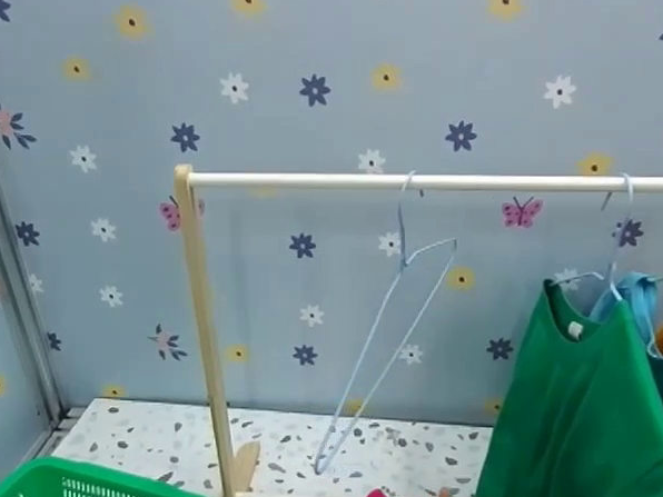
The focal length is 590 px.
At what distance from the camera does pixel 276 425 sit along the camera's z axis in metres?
0.895

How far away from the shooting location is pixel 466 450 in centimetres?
84.8

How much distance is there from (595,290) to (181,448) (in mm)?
642

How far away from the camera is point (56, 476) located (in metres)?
0.687

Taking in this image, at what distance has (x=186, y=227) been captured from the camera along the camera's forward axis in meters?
0.581

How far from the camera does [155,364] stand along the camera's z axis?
944 mm

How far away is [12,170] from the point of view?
0.827 meters

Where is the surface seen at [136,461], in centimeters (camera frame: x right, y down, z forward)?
(-28.8, 31.4, 83.6)

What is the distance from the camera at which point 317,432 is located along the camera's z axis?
2.895ft

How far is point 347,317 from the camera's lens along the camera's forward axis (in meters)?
0.871

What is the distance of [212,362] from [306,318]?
0.252 m

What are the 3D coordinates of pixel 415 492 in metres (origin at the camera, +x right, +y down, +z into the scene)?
(0.115, 0.335, 0.776)

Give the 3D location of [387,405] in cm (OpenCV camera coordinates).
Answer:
(8.8, 24.9, 90.6)

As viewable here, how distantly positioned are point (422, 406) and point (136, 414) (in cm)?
46.4

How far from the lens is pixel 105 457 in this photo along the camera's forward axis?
2.779ft
